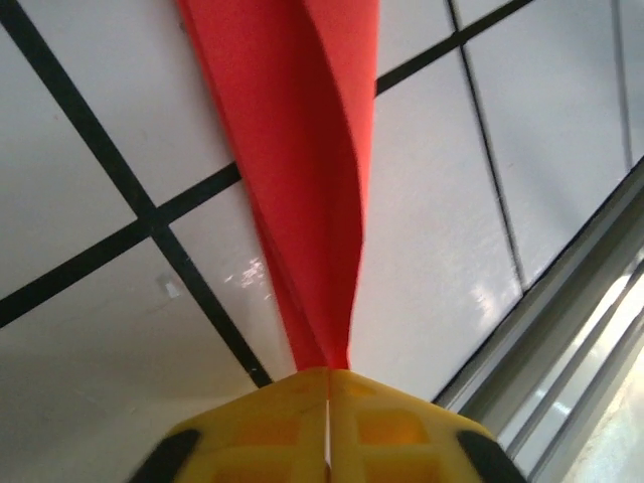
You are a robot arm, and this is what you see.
**Question:** As seen in the photo, which lies farther from the camera: point x=531, y=249 or point x=210, y=59?
**Answer:** Point x=531, y=249 is the more distant one.

**Question:** As seen in the photo, which lies farther from the camera: point x=127, y=463 or point x=592, y=422?
**Answer:** Point x=592, y=422 is the more distant one.

**Question:** As seen in the photo, which lies farther from the camera: point x=253, y=215 or point x=468, y=37?
**Answer:** Point x=468, y=37 is the more distant one.

**Question:** What depth would a depth sensor at the camera report for point x=101, y=274?
**Answer:** Looks like 0.073 meters.

